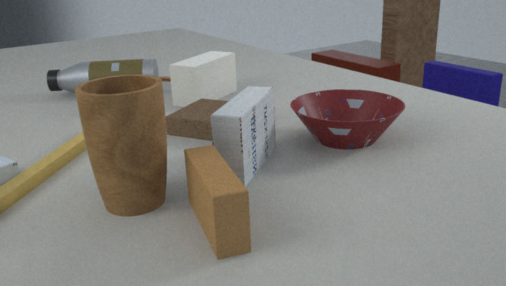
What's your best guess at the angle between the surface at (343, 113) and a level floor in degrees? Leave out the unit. 55
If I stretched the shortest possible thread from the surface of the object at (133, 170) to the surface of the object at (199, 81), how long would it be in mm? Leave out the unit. 216
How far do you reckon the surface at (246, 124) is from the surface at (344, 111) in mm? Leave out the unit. 176
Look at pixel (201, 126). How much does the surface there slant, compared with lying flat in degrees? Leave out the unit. 90
